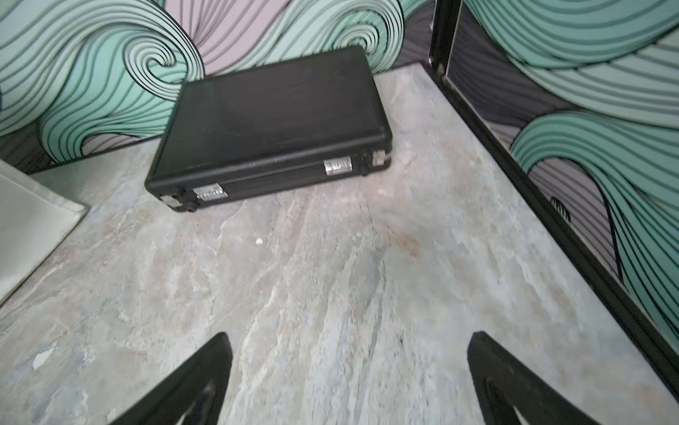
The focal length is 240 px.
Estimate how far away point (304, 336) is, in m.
0.237
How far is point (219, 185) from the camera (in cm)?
29.1
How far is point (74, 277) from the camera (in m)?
0.298
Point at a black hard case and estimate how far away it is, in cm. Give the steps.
Position in the image: (258, 124)
Edges: (156, 153), (382, 105)
Span in pixels = √((382 - 156)² + (153 - 105)²) = 231 px
Real span ≈ 29.0 cm
Distance from the camera = focal length · real span / span in pixels = 240 · 29.0 / 231 = 30.1 cm
